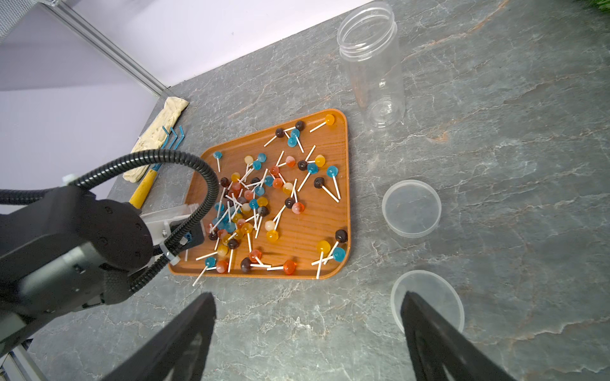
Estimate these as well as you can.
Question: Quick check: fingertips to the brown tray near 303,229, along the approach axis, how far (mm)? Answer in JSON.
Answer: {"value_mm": 157}

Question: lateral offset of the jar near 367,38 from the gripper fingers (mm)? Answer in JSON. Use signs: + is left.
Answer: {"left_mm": -55}

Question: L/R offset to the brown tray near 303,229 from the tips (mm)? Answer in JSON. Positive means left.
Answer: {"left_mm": 5}

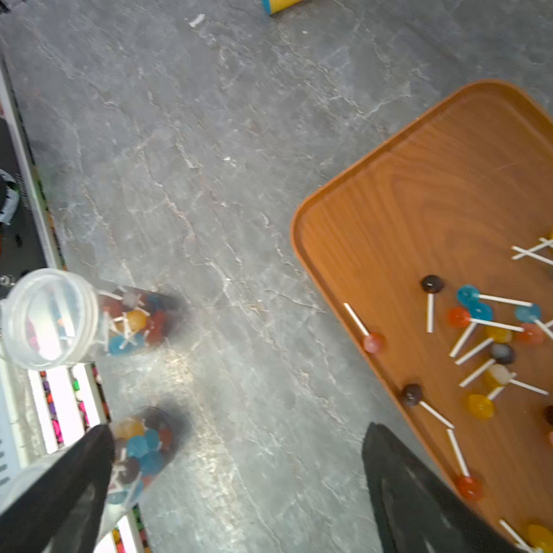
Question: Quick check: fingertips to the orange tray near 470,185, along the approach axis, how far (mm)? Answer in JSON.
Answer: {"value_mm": 197}

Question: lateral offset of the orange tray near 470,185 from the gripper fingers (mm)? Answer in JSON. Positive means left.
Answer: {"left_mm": -192}

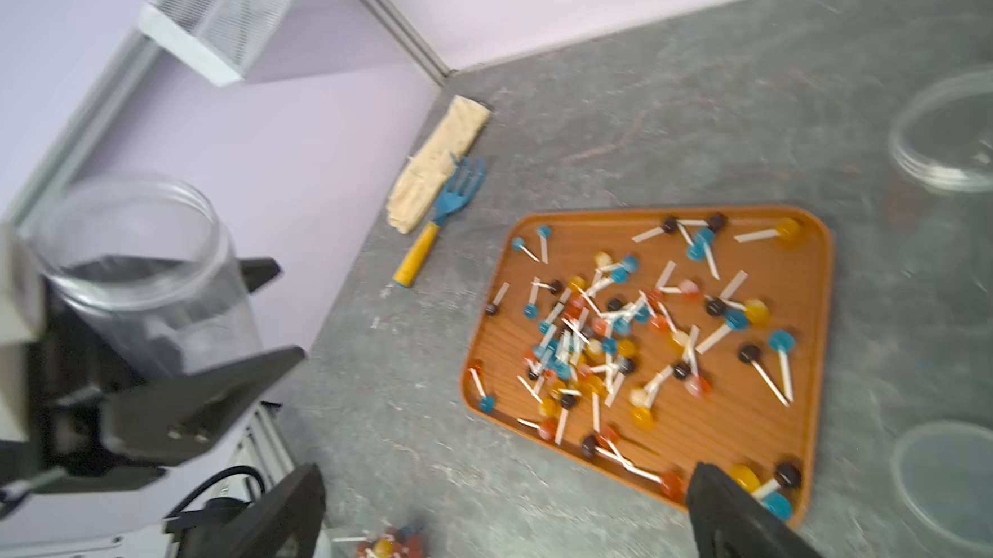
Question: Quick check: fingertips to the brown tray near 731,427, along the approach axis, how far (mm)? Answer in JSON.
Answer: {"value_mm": 133}

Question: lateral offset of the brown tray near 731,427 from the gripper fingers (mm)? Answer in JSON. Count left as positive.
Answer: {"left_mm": -160}

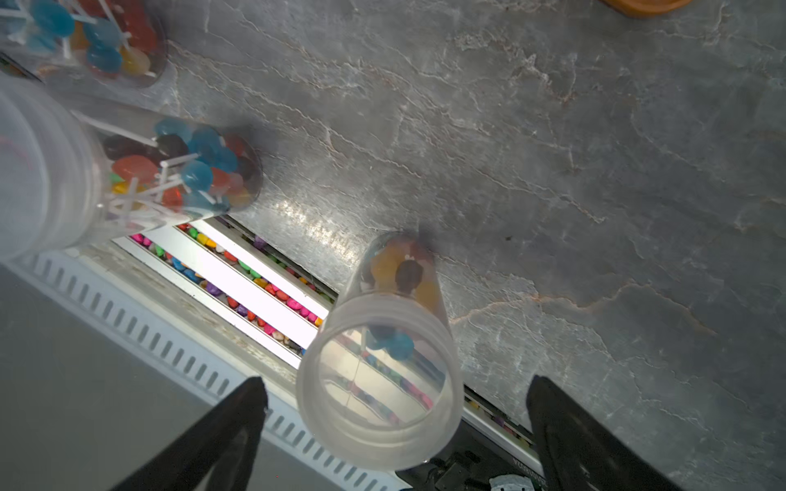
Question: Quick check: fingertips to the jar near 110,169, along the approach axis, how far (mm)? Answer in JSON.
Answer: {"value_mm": 36}

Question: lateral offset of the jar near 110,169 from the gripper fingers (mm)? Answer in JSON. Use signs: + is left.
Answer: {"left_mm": 104}

